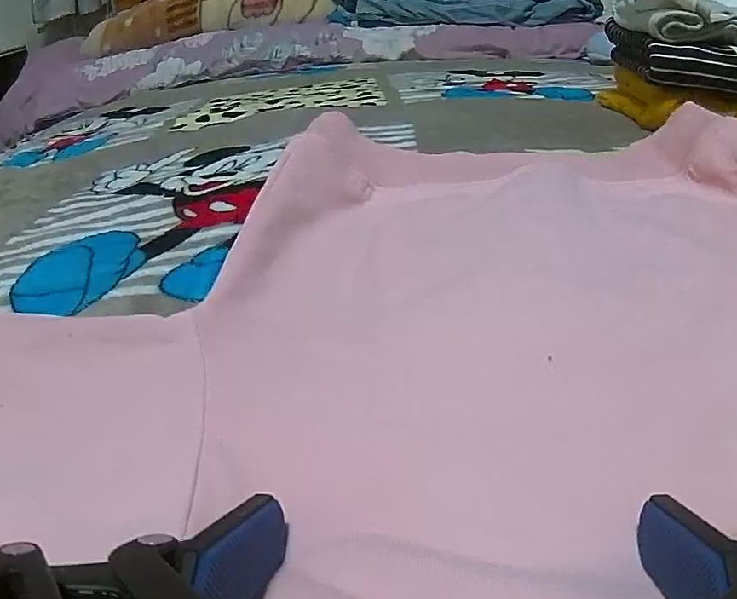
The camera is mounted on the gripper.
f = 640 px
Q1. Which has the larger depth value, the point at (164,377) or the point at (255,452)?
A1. The point at (164,377)

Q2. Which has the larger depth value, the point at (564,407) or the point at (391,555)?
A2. The point at (564,407)

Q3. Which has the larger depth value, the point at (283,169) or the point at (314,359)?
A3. The point at (283,169)

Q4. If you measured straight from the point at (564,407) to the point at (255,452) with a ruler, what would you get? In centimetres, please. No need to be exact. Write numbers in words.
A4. Nine centimetres

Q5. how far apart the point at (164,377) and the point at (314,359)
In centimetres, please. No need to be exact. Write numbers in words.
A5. Five centimetres

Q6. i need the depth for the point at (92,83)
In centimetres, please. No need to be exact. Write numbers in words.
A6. One hundred twenty-five centimetres

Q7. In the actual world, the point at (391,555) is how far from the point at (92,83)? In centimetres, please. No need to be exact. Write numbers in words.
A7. One hundred thirty-nine centimetres

